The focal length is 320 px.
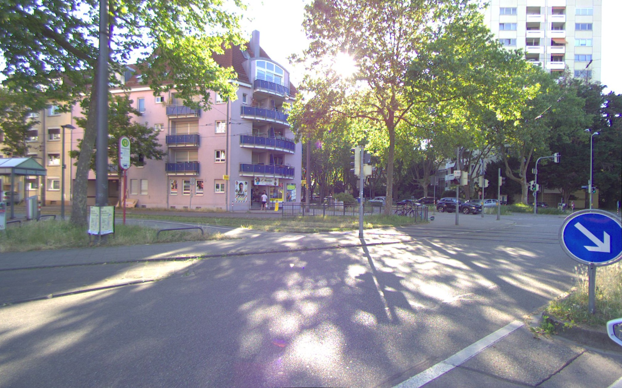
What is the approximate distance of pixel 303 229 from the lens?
14.2 meters

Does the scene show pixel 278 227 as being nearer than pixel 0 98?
Yes

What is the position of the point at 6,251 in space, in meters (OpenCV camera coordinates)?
(-8.14, 1.41, 8.46)

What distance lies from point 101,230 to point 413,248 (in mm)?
9875

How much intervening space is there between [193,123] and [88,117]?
2086 cm

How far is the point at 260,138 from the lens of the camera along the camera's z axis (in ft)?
105

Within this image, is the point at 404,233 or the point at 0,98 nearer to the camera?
the point at 404,233

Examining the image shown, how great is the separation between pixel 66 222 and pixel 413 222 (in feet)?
53.5

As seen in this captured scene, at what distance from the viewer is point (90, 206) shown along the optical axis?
1013 cm

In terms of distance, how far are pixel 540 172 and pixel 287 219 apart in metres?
51.9

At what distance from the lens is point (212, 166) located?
102 feet

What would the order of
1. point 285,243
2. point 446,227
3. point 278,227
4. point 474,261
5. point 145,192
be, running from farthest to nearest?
point 145,192, point 446,227, point 278,227, point 285,243, point 474,261

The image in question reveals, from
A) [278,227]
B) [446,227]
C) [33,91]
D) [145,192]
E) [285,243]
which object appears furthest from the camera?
[145,192]

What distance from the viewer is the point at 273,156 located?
3612cm

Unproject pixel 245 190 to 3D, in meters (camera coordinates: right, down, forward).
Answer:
(-6.78, -0.55, 31.87)

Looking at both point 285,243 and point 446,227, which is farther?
point 446,227

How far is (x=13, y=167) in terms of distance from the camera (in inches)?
642

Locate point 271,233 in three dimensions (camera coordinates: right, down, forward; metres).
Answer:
(-1.71, 1.46, 13.01)

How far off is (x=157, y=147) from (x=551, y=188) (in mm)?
65847

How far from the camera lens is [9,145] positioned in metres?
34.6

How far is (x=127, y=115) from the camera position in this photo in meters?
31.4

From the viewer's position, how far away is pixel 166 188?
32.4 meters

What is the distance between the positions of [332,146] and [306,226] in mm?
31560
